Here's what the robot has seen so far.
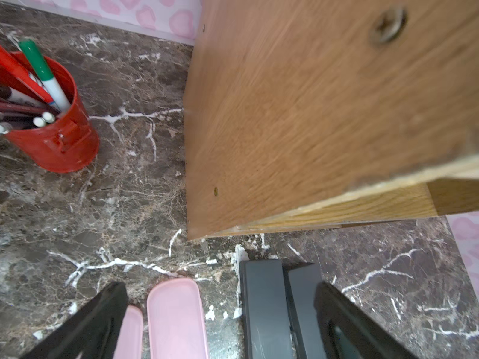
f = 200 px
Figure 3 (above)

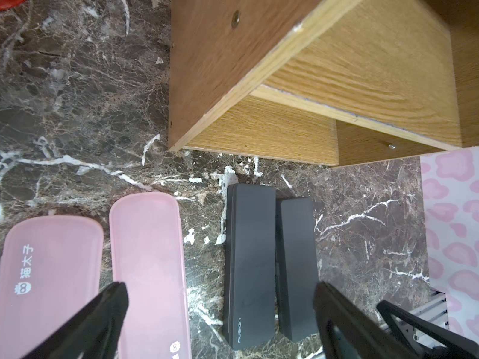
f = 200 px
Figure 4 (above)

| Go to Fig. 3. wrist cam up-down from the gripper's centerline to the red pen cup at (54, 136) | 0.027 m up. |
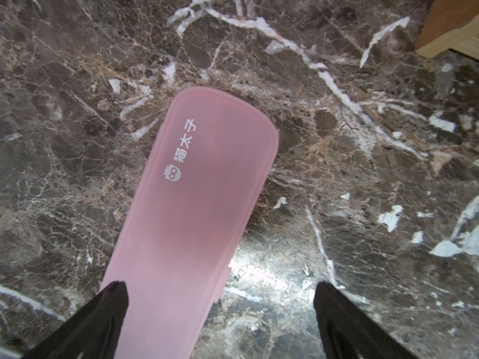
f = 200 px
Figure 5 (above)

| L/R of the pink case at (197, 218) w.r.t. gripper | Left. |
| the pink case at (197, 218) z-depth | 0.128 m. |
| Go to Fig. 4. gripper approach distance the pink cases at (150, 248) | 0.101 m. |
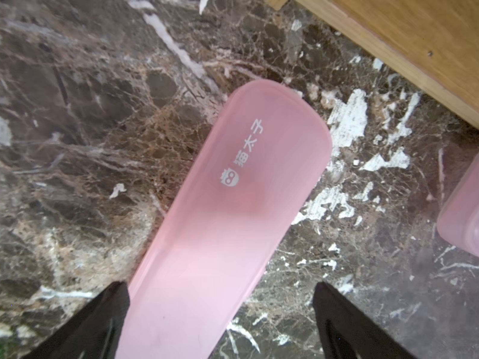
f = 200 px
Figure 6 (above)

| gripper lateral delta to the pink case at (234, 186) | 0.009 m to the right. |
